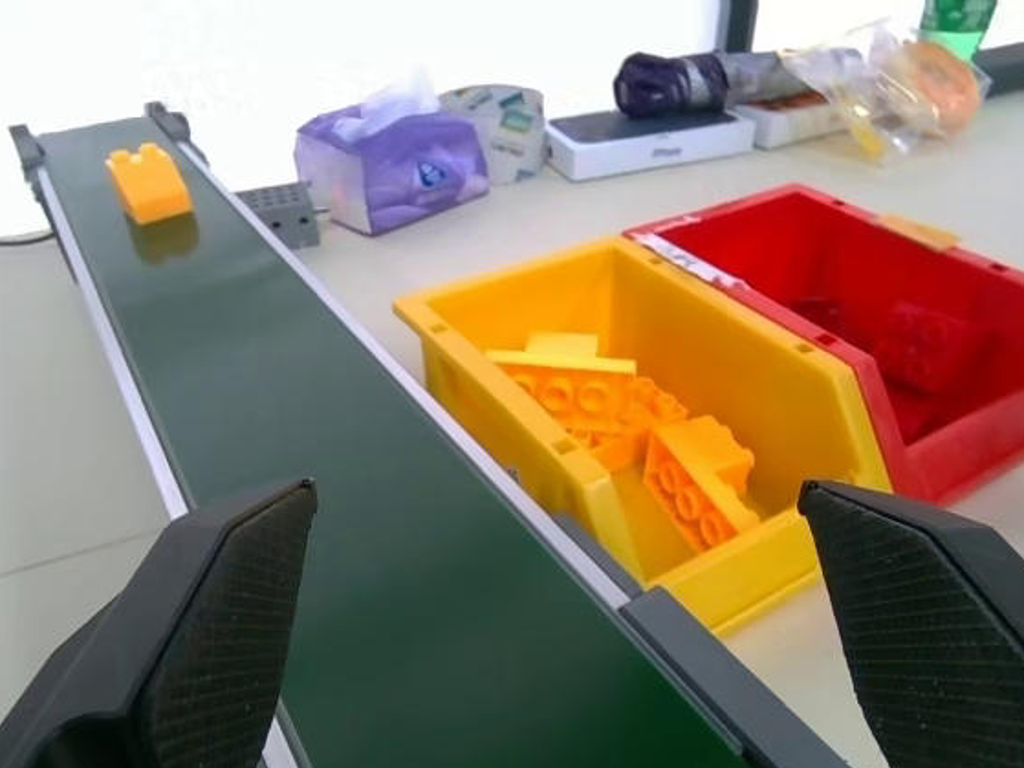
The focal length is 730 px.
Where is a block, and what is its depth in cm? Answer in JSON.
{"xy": [149, 182], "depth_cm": 40.1}
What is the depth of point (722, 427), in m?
0.296
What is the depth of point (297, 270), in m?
0.345
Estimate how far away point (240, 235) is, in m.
0.382
